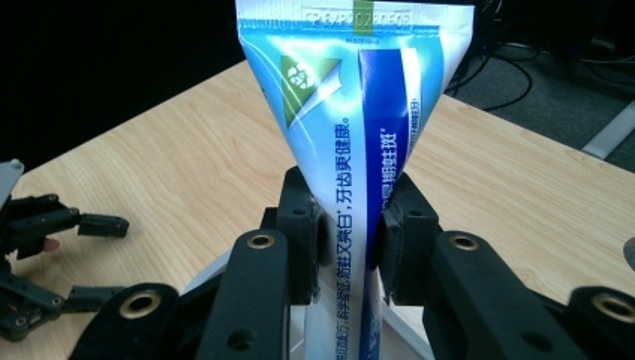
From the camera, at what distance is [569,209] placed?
0.935ft

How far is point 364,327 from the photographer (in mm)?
91

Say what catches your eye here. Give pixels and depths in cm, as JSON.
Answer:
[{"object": "toothpaste tube", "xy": [352, 135], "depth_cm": 7.6}]

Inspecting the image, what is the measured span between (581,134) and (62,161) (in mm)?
1546

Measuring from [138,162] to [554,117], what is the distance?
1474mm

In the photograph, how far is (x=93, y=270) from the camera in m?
0.30

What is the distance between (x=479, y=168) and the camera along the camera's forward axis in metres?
0.33

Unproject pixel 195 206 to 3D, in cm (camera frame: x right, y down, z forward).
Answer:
(-12.6, 2.7, 33.6)

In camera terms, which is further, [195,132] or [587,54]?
[587,54]

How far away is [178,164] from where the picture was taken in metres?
0.38

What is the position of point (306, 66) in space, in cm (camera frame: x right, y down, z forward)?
(-0.2, -2.6, 7.4)

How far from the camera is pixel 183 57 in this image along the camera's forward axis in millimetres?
710

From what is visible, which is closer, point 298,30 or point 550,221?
point 298,30

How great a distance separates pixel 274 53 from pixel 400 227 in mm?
49

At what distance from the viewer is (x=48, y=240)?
0.949 ft

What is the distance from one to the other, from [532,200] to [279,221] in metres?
0.30

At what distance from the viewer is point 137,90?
26.77 inches
